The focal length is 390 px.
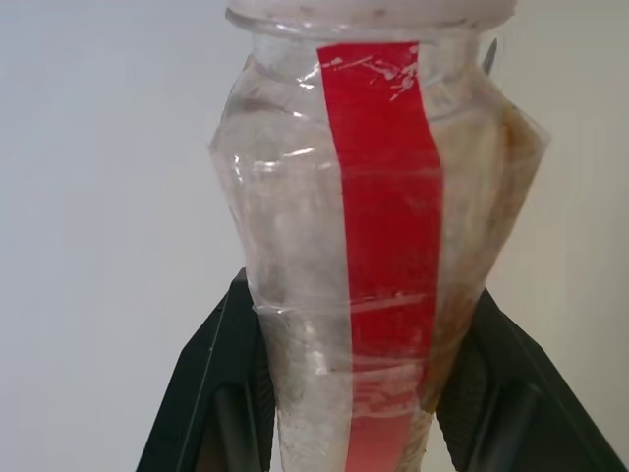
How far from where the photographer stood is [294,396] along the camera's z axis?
0.072m

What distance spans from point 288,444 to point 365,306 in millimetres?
43

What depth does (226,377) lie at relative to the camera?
60 millimetres

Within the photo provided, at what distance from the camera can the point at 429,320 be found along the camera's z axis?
0.061 meters

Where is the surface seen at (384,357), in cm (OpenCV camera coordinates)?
(1.1, 2.0, 6.3)

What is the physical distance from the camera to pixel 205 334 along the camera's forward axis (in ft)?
0.216

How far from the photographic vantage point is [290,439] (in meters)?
0.081

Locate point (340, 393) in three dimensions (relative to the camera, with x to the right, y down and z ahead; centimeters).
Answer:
(0.5, 2.7, 6.8)

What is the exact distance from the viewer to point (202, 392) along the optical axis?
0.059 meters

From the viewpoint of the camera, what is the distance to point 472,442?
0.065 metres

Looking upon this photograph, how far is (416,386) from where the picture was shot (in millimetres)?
68

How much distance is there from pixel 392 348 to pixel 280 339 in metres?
0.019

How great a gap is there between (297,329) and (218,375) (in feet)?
0.046

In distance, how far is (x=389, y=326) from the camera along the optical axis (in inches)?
2.38

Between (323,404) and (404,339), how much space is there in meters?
0.021

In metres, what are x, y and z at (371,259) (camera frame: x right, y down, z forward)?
(0.008, 0.003, 0.057)
